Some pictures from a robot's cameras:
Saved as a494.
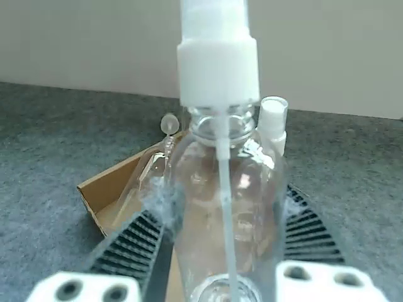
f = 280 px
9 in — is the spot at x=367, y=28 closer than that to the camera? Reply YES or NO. NO
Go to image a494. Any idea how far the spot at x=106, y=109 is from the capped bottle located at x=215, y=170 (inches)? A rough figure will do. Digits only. 15
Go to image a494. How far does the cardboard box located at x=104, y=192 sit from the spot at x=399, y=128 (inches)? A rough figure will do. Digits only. 16
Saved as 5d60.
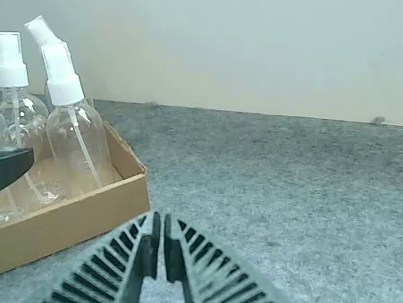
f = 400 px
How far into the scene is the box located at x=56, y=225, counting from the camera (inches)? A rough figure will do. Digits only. 11
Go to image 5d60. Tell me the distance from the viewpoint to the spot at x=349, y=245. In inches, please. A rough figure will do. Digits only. 11
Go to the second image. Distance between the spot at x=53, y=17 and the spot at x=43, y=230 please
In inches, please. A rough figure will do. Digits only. 13
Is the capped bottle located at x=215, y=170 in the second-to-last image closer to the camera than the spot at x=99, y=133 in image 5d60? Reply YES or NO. YES
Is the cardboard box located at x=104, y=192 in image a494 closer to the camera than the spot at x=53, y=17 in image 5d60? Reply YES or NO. YES
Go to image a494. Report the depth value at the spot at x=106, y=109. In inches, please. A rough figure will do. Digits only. 17
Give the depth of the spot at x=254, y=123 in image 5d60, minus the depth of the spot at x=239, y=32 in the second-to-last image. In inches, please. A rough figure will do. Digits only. 15
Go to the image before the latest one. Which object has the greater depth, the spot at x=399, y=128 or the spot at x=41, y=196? spot at x=399, y=128
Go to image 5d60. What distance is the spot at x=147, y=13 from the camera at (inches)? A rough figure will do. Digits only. 18
